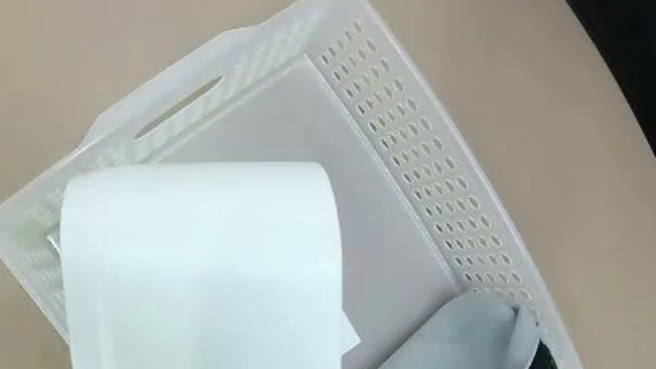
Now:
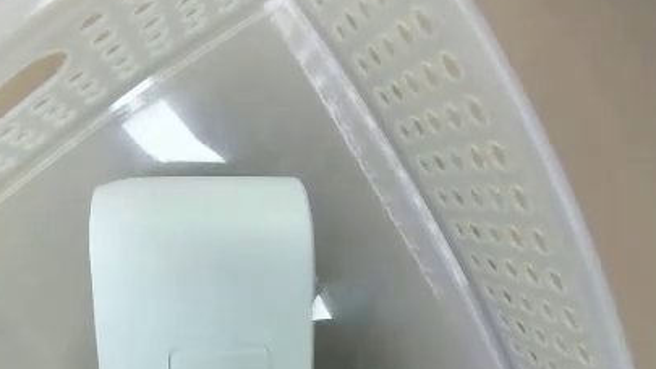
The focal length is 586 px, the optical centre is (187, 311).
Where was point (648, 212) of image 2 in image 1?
[521, 171]
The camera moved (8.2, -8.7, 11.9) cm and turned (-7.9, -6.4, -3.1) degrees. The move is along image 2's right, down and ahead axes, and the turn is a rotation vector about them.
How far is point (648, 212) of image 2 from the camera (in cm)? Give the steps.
In image 1: (521, 171)
Lens distortion: too large to triangulate
Depth by eye ≈ 18.5 cm
